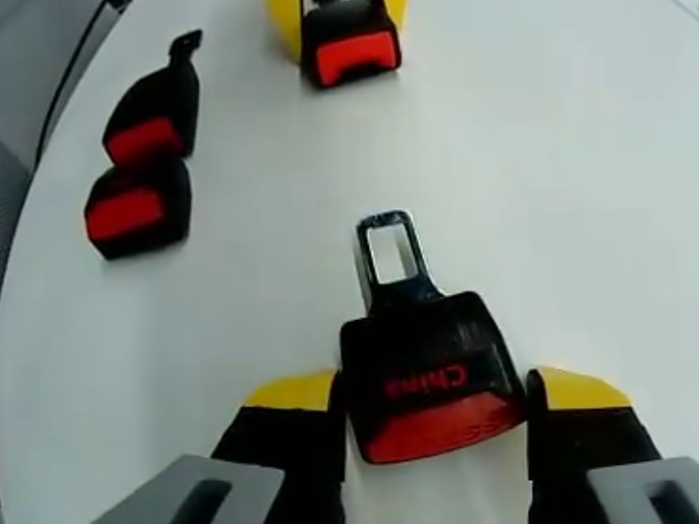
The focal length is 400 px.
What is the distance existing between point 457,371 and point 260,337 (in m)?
0.076

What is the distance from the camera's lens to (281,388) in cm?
10.0

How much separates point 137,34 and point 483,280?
0.404m

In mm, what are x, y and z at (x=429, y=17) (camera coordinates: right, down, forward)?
(51, -171, 240)

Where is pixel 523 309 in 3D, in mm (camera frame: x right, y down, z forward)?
(61, 18, 134)

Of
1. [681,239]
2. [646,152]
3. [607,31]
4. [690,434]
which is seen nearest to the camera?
[690,434]

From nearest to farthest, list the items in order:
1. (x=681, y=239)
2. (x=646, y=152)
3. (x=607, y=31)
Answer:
(x=681, y=239) < (x=646, y=152) < (x=607, y=31)

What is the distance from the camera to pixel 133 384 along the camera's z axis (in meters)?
0.147

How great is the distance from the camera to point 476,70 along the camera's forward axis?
20.3 cm

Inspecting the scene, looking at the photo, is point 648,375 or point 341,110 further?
point 341,110

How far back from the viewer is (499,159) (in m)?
0.168

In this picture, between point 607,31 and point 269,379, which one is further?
point 607,31

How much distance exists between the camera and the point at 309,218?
0.560 ft

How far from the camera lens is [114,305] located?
0.167 metres

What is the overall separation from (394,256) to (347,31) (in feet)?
0.405

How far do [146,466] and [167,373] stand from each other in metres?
0.041

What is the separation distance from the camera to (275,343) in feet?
0.479

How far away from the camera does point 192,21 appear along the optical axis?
0.307m

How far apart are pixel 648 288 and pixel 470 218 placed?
80 mm

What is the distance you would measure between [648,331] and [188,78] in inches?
10.63

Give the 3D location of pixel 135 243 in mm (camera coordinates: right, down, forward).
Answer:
(-101, -5, 169)

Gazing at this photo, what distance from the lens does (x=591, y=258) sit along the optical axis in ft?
0.451
